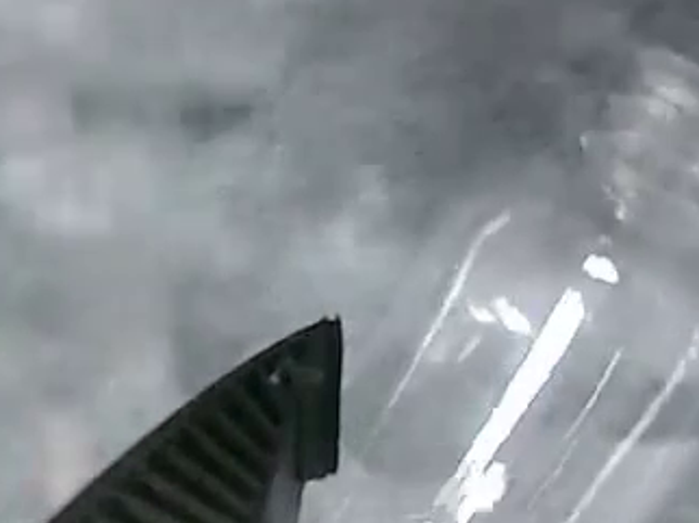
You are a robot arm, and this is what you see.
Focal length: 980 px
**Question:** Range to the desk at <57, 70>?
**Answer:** 5.4 inches.

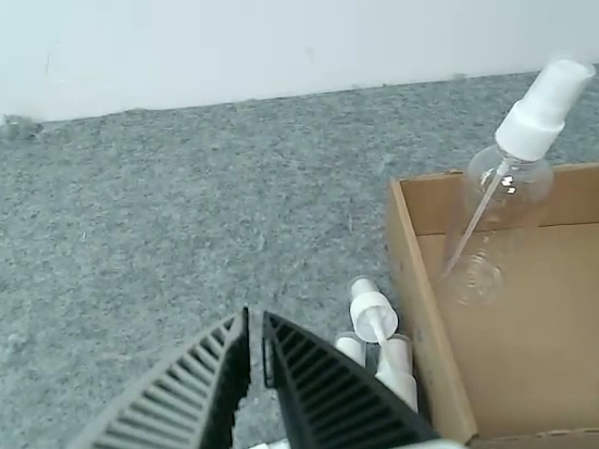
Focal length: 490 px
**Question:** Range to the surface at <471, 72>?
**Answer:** 22.1 inches.

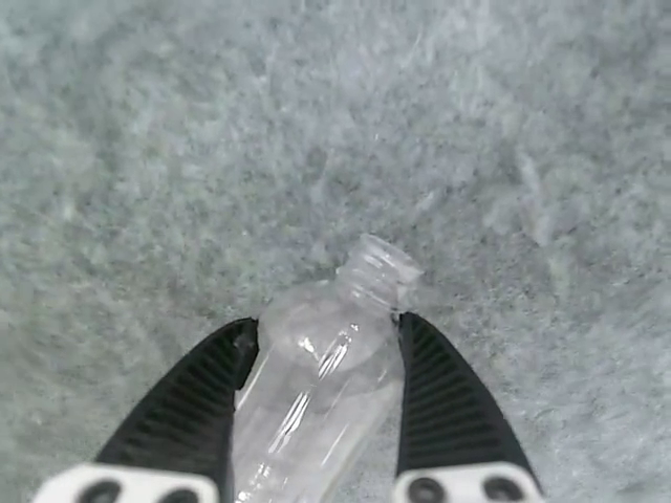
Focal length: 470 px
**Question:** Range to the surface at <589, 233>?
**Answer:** 5.3 inches.

